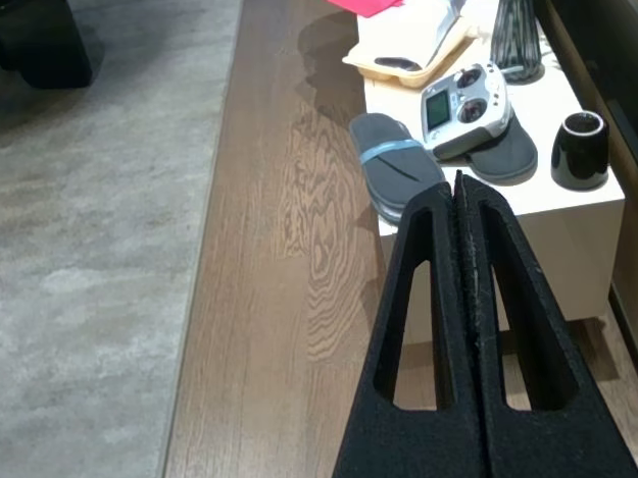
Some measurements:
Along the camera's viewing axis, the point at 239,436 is 1.3 metres out.
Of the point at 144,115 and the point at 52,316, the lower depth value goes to the point at 52,316.
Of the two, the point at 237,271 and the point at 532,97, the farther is the point at 237,271.
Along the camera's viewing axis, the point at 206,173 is 1.8 metres out.
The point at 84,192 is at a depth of 1.9 metres.
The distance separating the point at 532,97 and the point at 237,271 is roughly 0.8 metres.
